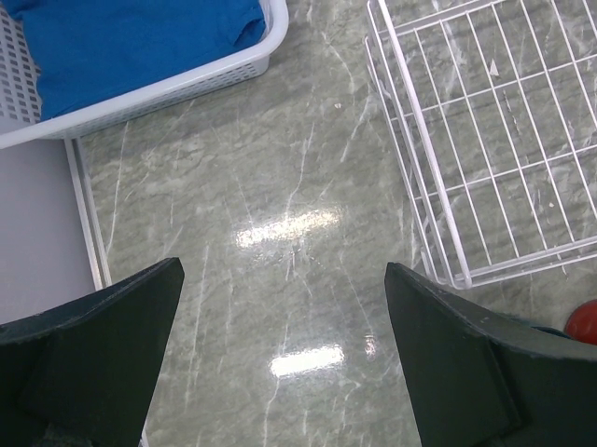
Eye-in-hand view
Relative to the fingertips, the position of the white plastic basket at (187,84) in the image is higher.
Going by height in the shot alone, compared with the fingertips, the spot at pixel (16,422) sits lower.
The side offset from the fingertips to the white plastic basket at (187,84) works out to 100 millimetres left.
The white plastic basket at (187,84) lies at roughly 340 millimetres from the camera.
